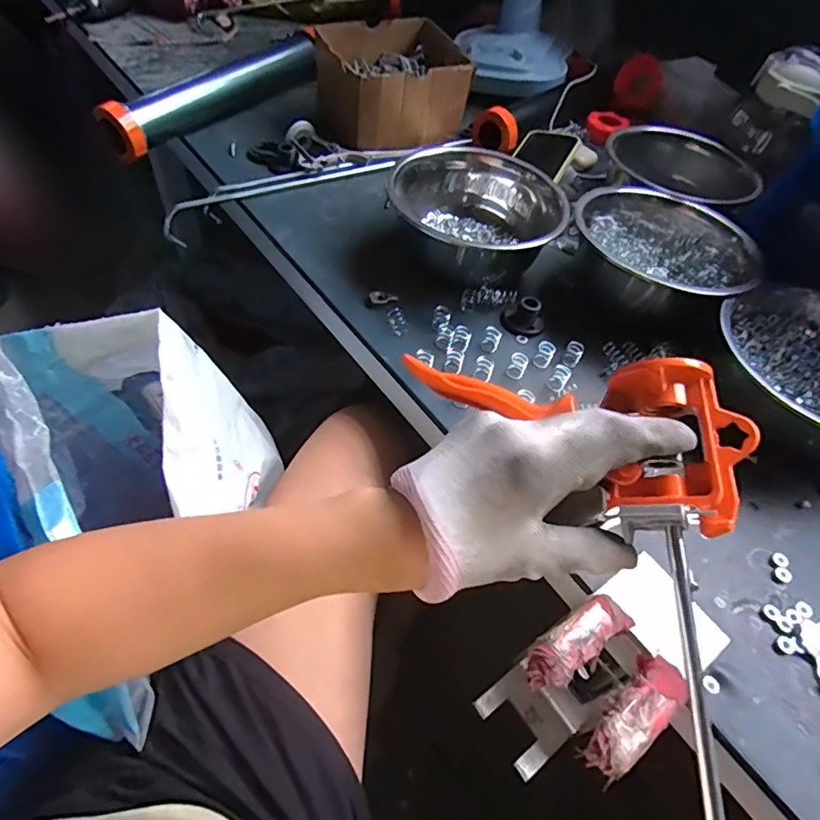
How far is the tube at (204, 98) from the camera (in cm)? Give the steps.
Edge pixels: (106, 132), (315, 57)
Real span ≈ 30.3 cm
Span in the image = √((315 - 106)² + (132 - 57)²) = 222 px
Focal length ≈ 510 px
Distance = focal length × real span / span in the image = 510 × 30.3 / 222 = 69.6 cm
